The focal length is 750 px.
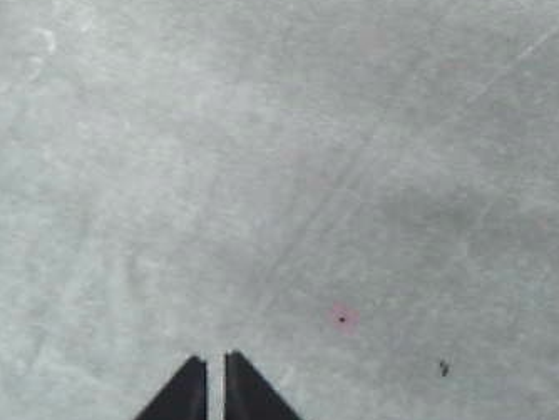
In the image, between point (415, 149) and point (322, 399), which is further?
point (415, 149)

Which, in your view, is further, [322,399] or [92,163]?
[92,163]

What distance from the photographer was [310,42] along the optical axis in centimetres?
29.4

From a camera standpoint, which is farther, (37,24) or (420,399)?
(37,24)

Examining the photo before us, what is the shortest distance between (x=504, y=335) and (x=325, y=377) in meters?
0.062

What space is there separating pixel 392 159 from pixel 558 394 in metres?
0.096

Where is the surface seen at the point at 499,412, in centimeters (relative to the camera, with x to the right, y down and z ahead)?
(7.2, 6.7, 26.0)

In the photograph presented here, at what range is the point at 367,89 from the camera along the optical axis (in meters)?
0.289

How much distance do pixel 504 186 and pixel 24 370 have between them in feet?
0.604

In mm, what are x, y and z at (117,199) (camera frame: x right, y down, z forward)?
(-61, -4, 281)

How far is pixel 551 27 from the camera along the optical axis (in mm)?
292

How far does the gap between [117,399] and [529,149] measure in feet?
0.563

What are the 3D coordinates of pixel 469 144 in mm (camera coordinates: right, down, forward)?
(69, -24, 282)

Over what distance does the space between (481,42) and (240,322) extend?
0.138 meters

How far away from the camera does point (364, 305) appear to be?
270 millimetres

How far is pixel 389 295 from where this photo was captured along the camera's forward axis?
27.0cm

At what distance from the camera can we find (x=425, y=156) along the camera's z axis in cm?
28.2

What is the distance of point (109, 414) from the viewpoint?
10.34 inches

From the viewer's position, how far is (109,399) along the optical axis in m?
0.264

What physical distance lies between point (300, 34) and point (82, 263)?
0.398 feet

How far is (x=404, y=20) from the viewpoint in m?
0.295
